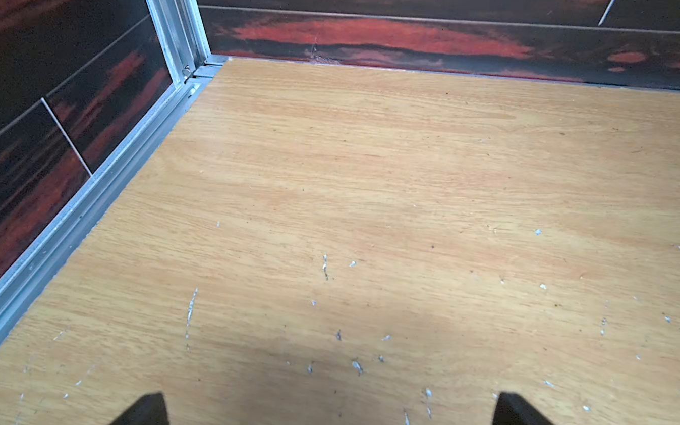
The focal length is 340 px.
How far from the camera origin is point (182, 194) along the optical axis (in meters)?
0.266

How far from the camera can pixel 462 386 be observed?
0.174 m

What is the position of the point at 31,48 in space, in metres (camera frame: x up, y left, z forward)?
(0.128, 0.258, 0.274)

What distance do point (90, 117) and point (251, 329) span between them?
28.5cm

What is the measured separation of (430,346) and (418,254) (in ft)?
0.190

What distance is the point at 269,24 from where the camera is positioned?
1.289 feet

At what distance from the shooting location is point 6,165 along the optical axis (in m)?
0.262

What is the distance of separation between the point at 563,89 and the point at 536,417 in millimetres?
373

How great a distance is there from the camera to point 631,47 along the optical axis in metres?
0.355

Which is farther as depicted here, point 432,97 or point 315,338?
point 432,97

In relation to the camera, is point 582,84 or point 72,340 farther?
point 582,84

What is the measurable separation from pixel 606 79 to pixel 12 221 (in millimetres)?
584

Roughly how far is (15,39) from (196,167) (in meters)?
0.168

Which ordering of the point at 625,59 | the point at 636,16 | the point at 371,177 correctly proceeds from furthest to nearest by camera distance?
the point at 625,59 > the point at 636,16 > the point at 371,177

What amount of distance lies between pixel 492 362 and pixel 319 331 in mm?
94

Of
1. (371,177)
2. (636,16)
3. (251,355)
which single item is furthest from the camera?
(636,16)

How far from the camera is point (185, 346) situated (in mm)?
187

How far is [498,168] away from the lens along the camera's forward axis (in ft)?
0.928

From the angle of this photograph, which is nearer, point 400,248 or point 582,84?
point 400,248

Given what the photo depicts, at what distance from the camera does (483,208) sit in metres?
0.254

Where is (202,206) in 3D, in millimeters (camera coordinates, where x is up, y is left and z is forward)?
(4, 107, 258)

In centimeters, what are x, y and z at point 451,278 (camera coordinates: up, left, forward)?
(-3.9, -7.0, 21.5)

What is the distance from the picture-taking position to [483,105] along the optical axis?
1.122 ft
